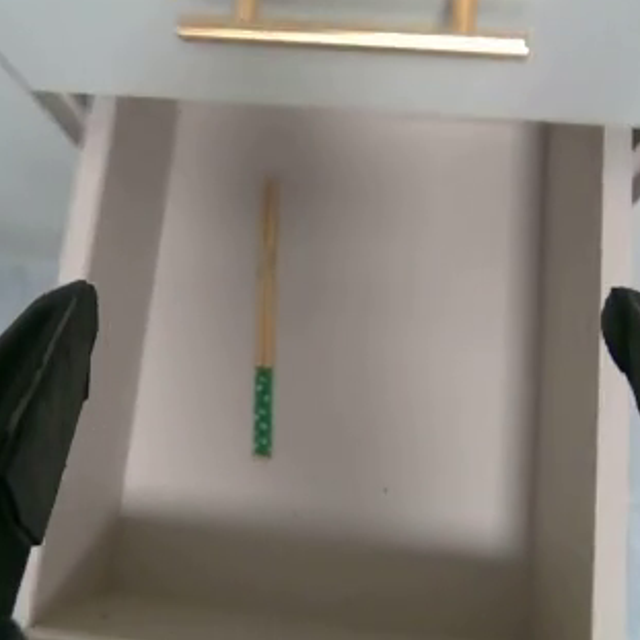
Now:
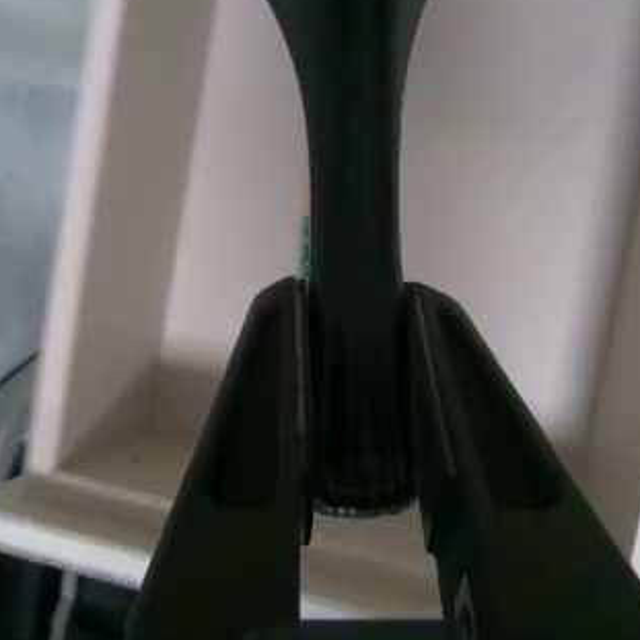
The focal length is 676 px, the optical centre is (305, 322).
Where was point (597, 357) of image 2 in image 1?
[529, 475]
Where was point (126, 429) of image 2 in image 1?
[90, 586]
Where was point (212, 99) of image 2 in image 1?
[166, 268]
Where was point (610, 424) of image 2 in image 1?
[550, 534]
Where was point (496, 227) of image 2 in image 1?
[427, 367]
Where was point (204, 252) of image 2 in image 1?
[162, 405]
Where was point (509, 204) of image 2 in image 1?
[435, 346]
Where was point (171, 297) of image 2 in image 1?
[130, 451]
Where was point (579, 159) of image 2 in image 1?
[489, 305]
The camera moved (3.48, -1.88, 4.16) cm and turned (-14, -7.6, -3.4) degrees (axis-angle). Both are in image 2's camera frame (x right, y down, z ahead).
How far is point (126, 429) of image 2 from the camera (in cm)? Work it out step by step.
Same point in image 1: (90, 586)
Lens distortion: small
With the camera's turn undone = (90, 586) rotated by (14, 7.6, 3.4) degrees = (186, 394)
Disparity in x = 186 - 126 = 60 px
Pixels from centre = 186 - 305 = -119 px
Depth = (focal length * move right - pixels from centre * move ahead) / disparity = (676 * 3.48 - (-119) * 4.16) / 60 = (2352.48 - (-495.04)) / 60 = 2847.52 / 60 = 47.5 cm
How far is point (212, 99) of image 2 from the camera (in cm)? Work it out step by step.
Same point in image 1: (166, 268)
Lens distortion: small
With the camera's turn undone = (166, 268) rotated by (14, 7.6, 3.4) degrees = (262, 92)
Disparity in x = 262 - 212 = 50 px
Pixels from centre = 262 - 305 = -43 px
Depth = (focal length * move right - pixels from centre * move ahead) / disparity = (676 * 3.48 - (-43) * 4.16) / 50 = (2352.48 - (-178.88)) / 50 = 2531.36 / 50 = 50.6 cm
